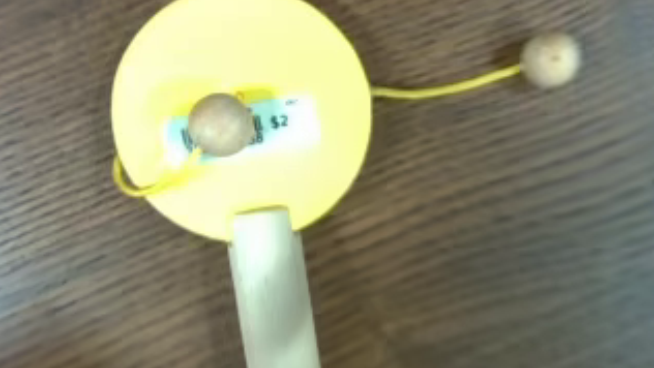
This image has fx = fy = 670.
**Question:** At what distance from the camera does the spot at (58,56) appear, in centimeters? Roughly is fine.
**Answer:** 14

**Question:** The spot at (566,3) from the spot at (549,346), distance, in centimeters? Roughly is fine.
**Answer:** 8

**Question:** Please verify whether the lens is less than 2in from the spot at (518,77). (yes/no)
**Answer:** No

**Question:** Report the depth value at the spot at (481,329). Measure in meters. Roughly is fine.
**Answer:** 0.15

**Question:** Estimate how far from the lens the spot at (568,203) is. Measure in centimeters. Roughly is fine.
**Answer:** 15

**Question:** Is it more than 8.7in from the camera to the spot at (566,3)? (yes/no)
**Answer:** No

